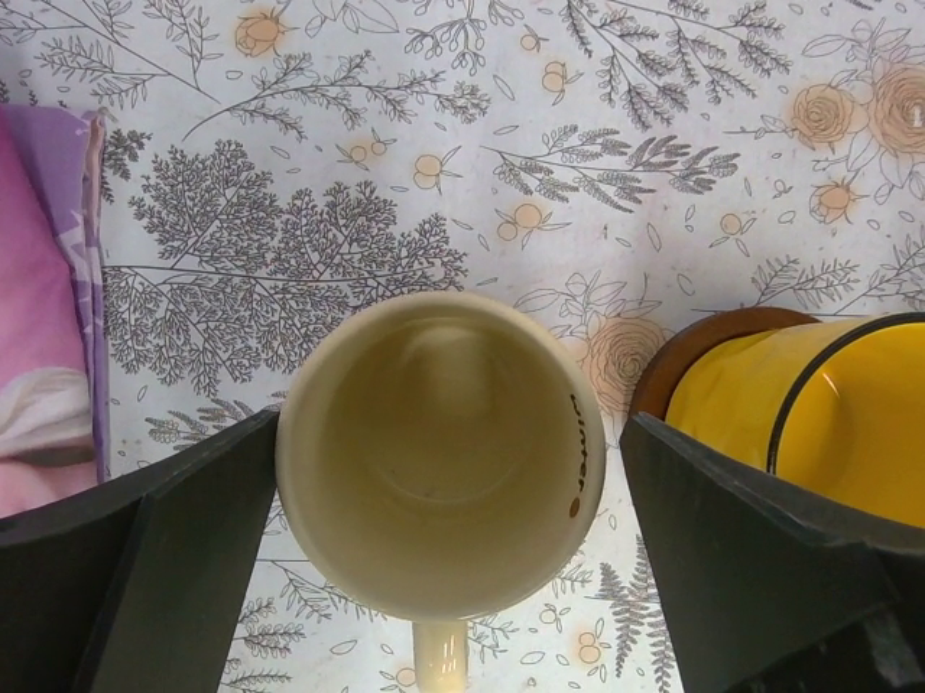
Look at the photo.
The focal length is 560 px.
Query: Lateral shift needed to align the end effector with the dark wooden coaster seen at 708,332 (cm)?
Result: right 10.4 cm
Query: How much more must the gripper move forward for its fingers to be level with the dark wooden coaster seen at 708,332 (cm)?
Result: 7.3 cm
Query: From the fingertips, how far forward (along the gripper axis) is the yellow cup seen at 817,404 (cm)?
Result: 4.7 cm
